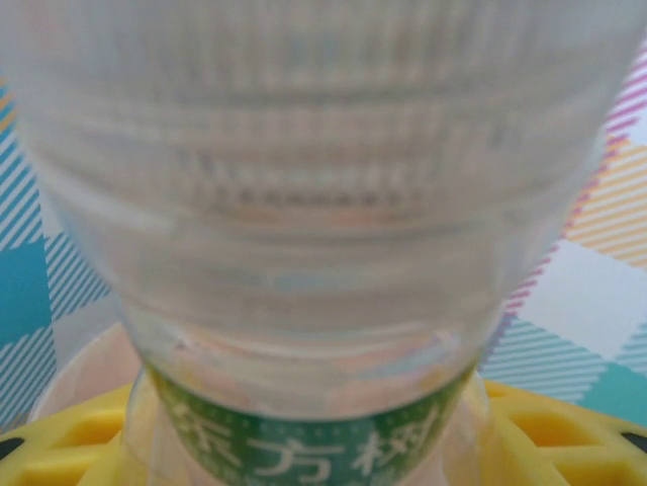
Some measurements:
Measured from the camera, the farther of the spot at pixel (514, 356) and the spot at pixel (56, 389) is the spot at pixel (514, 356).
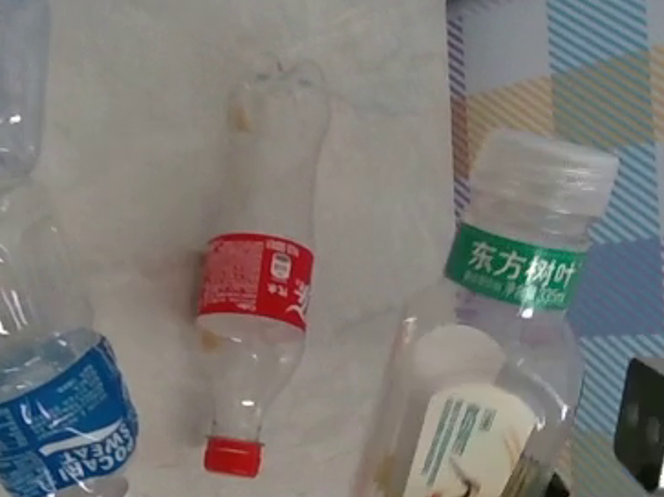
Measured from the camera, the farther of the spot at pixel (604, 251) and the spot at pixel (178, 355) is the spot at pixel (604, 251).
